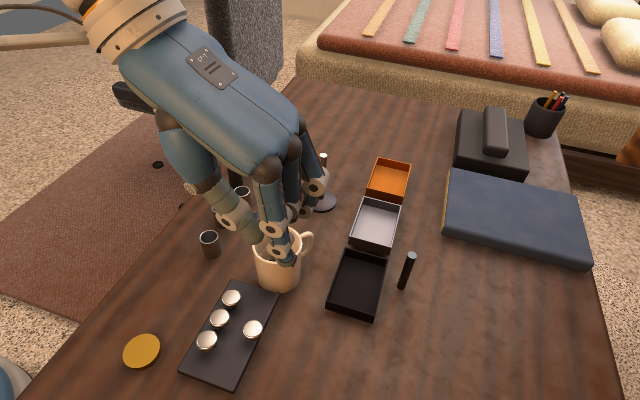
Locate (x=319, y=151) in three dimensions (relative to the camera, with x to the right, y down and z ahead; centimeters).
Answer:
(-0.1, -13.4, 101.5)

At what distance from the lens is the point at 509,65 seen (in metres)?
1.865

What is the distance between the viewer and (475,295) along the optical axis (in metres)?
0.707

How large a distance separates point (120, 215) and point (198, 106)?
67.48 inches

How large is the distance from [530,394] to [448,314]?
0.546 ft

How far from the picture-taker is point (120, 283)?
69.1cm

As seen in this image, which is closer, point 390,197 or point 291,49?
point 390,197

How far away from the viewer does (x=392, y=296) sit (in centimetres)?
69.7

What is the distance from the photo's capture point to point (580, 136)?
1.931 m

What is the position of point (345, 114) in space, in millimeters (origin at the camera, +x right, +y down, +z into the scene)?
(81, -271, 1161)

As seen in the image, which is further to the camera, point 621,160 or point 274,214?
point 621,160

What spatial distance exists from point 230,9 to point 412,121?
2.304 ft

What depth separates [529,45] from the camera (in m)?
2.065

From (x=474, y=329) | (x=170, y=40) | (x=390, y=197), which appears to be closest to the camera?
(x=170, y=40)

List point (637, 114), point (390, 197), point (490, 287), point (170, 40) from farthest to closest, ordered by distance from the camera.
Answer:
1. point (637, 114)
2. point (390, 197)
3. point (490, 287)
4. point (170, 40)

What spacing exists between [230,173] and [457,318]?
1.862 ft

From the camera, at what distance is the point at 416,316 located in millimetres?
669

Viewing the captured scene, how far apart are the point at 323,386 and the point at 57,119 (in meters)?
2.621

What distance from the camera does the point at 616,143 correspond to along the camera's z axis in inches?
74.68

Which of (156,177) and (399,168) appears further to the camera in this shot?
(156,177)

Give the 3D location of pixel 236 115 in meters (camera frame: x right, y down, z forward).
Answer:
(-0.073, -0.074, 0.321)

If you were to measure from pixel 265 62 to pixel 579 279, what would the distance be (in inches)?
53.07

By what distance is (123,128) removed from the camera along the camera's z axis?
2.304 metres
